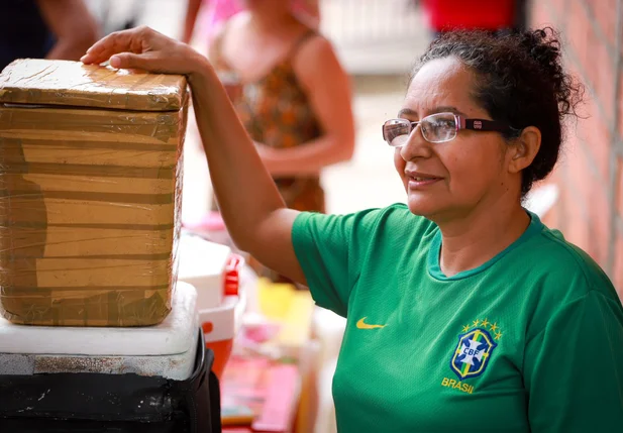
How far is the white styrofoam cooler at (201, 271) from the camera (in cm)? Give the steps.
Endpoints: (199, 236), (199, 310)
Physical size ~ 11.9 cm
Apparent size = 310 - 236 = 74 px
Focal length ~ 1700 px
Distance = focal length * physical size / apparent size = 1700 * 11.9 / 74 = 273.4 cm
